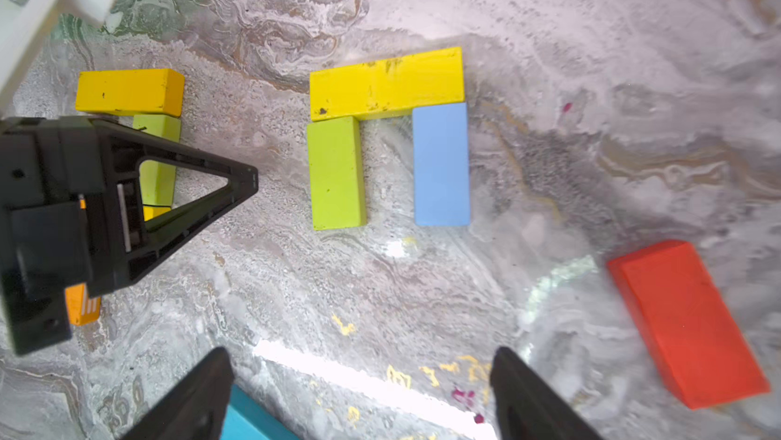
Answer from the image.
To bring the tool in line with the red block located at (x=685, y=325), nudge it right.
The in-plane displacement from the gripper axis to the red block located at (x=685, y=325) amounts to 14.1 cm to the right and 2.3 cm down.
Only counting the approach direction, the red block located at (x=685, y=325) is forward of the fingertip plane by 3.5 cm.
